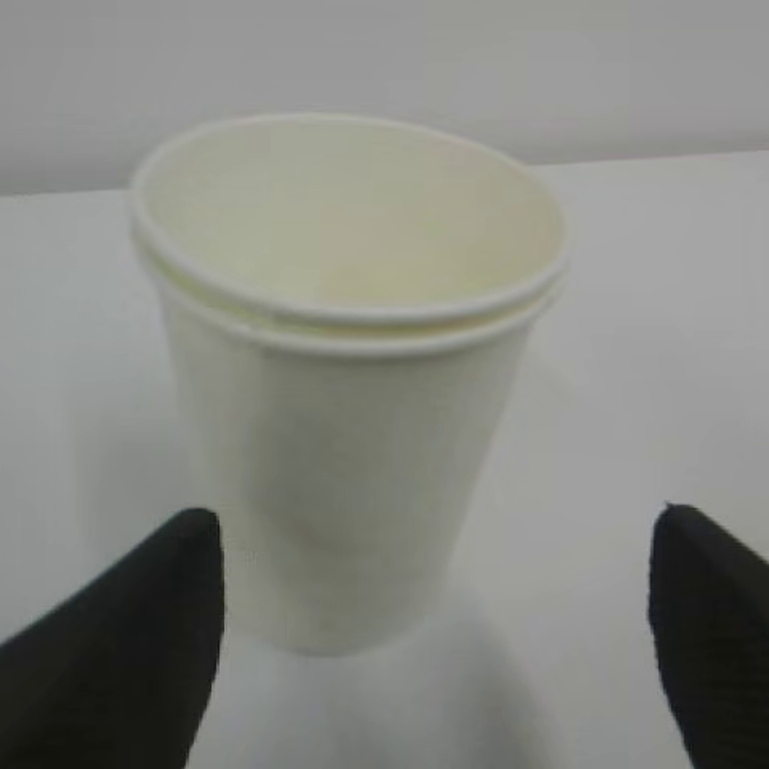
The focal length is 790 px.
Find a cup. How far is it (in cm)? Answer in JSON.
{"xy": [301, 377], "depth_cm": 11.1}
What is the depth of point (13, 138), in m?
0.31
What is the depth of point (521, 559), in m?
0.19
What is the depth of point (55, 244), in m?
0.28
